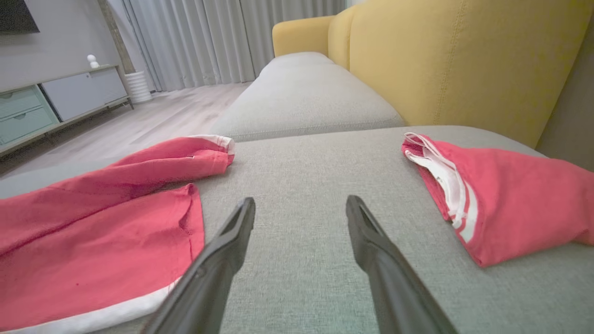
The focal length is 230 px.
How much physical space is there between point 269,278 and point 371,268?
12.1 cm

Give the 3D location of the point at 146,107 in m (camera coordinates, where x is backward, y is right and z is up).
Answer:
(-2.704, -1.810, 0.933)

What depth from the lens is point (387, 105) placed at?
653 millimetres

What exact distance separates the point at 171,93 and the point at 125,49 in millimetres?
713

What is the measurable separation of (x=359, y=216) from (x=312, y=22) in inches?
113.97

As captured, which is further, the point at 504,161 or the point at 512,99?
the point at 512,99

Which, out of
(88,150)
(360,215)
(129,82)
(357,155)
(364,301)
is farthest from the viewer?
(129,82)

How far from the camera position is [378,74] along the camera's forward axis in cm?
87.4

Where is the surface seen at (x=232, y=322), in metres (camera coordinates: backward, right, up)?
(-0.157, -0.045, -0.096)

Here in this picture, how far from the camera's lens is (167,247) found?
0.684ft

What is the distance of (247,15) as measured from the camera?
307.9 centimetres

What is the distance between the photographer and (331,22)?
7.134 feet

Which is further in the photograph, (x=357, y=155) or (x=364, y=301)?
(x=357, y=155)

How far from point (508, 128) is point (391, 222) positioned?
54.8cm

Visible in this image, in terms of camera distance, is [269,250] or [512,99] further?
[512,99]

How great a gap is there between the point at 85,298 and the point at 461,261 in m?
0.301

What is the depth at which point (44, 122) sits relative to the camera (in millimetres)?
1702

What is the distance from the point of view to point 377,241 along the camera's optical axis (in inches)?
3.07

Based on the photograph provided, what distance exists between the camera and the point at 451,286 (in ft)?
0.535

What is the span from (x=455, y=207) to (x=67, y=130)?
10.805 ft

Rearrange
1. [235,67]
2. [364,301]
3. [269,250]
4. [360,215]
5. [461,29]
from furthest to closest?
[235,67] → [461,29] → [269,250] → [364,301] → [360,215]

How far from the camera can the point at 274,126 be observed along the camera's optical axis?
0.602m

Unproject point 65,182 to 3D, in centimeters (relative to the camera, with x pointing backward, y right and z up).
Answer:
(-21.5, -22.7, 0.3)
